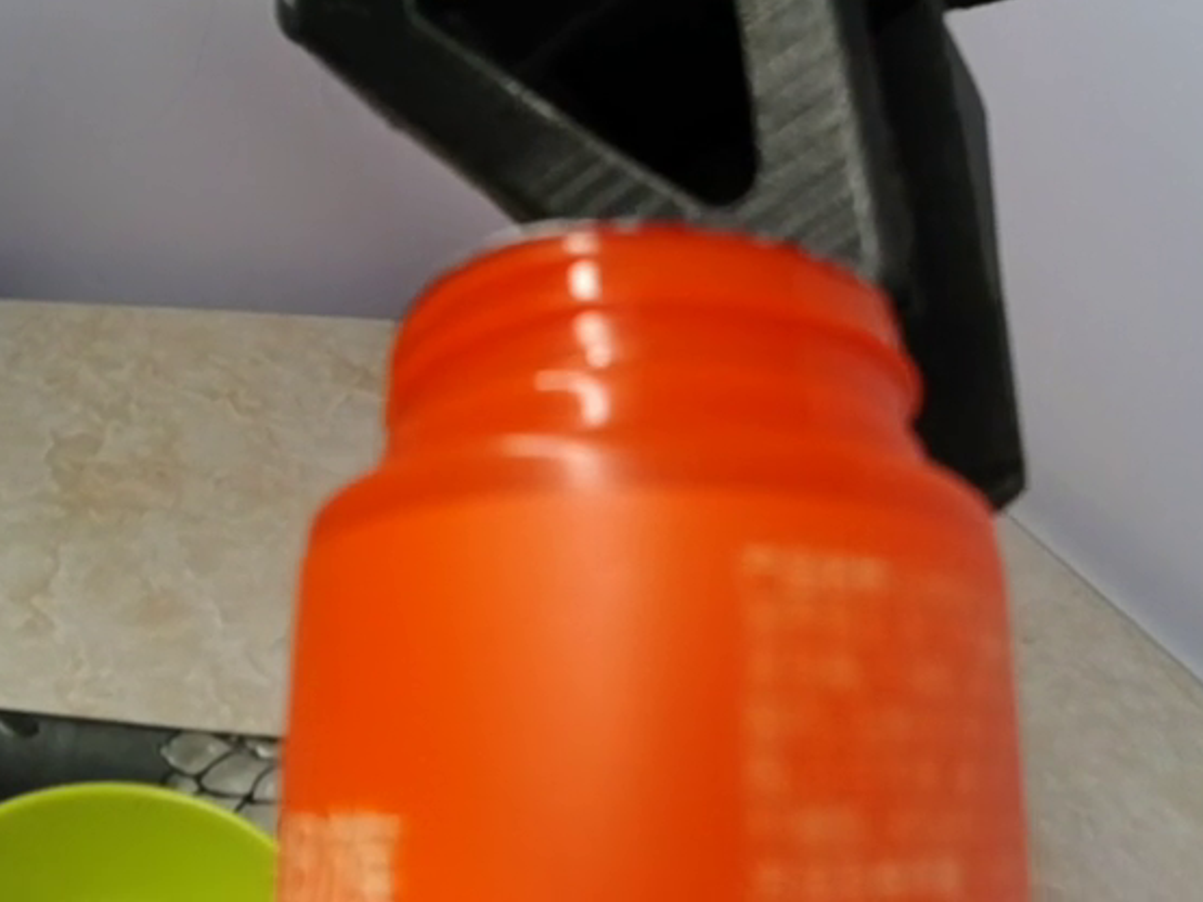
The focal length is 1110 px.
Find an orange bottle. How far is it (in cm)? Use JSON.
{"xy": [653, 638], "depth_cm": 5.4}
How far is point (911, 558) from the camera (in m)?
0.061
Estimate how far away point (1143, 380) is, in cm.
67.3
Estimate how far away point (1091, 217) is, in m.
0.716
